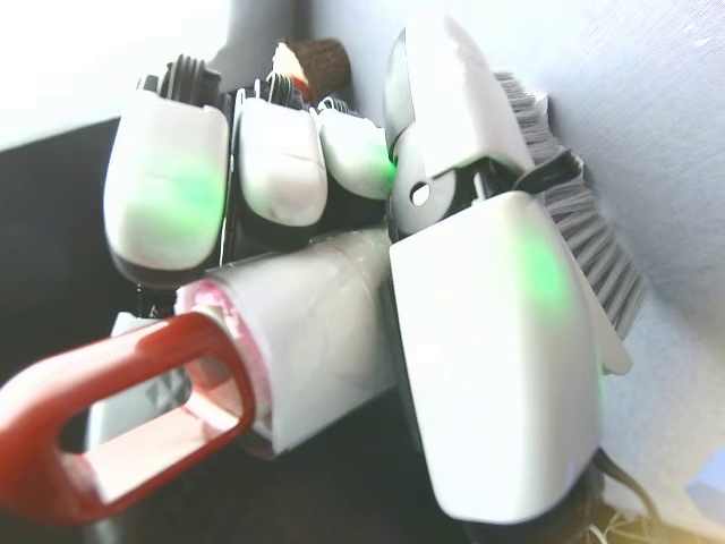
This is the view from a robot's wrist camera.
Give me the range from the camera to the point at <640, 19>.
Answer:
Approx. 14.9 centimeters
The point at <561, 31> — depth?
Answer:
Approx. 17.9 centimeters
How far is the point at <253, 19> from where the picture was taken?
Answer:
Approx. 36.0 centimeters
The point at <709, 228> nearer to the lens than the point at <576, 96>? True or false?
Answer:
True
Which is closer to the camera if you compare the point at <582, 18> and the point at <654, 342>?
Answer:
The point at <582, 18>
